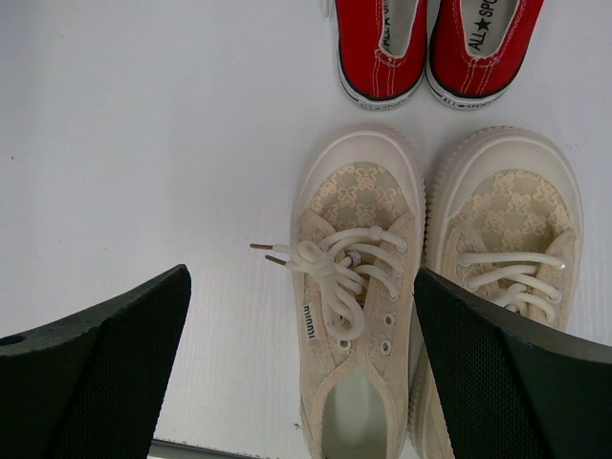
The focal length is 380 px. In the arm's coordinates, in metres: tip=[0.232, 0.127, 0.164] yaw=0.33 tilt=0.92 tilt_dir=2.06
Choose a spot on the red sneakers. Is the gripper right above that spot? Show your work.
Red sneakers: at (461, 67)
Where the gripper would land: (326, 264)
Gap right in the picture ~ 0.080 m
Gap up in the picture ~ 0.119 m
Picture right, in the arm's axes = (cos(yaw), sin(yaw)) = (cos(0.33), sin(0.33)) = (0.946, 0.324)
Picture up, in the arm's axes = (-sin(yaw), cos(yaw)) = (-0.324, 0.946)
Move = gap right * picture right + gap up * picture up = 0.080 * (0.946, 0.324) + 0.119 * (-0.324, 0.946) = (0.037, 0.138) m
Goal = tip + move = (0.232, 0.127) + (0.037, 0.138) = (0.269, 0.265) m
Distance to move = sqrt(0.037**2 + 0.138**2) = 0.143 m
Lined up (within 0.02 m)? 0.143 >= 0.02, so no
